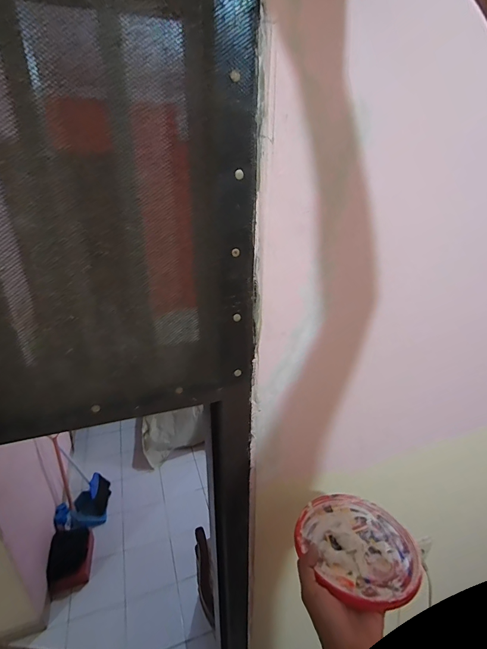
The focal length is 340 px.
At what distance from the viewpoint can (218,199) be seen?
35.1 centimetres

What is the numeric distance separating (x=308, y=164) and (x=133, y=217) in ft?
0.636

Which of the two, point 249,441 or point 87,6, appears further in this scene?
point 249,441

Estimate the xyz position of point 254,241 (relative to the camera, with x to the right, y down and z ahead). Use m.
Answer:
(0.013, -0.094, 0.382)

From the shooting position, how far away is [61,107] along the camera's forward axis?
281 millimetres

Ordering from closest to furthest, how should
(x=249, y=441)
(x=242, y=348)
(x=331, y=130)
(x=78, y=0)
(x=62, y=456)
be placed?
1. (x=78, y=0)
2. (x=331, y=130)
3. (x=242, y=348)
4. (x=249, y=441)
5. (x=62, y=456)

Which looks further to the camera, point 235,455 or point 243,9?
point 235,455

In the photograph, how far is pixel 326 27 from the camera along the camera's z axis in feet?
1.036

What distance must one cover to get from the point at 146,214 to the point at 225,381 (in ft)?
0.747

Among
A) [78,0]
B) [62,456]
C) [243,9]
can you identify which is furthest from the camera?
[62,456]

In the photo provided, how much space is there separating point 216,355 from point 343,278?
0.644ft

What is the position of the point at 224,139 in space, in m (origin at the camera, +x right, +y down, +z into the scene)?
(-0.018, -0.181, 0.329)

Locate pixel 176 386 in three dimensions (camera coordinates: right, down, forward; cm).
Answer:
(-8.5, 7.8, 42.7)

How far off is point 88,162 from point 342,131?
0.256m

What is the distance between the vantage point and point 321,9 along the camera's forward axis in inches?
12.20

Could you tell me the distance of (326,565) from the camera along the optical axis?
1.416 ft

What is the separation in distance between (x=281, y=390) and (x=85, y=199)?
0.336 meters

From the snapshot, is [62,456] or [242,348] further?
[62,456]

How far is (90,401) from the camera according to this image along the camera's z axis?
396 millimetres

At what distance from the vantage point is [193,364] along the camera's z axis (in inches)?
16.49

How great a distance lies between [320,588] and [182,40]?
0.577 metres

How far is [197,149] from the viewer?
325 mm

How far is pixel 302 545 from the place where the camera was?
17.95 inches
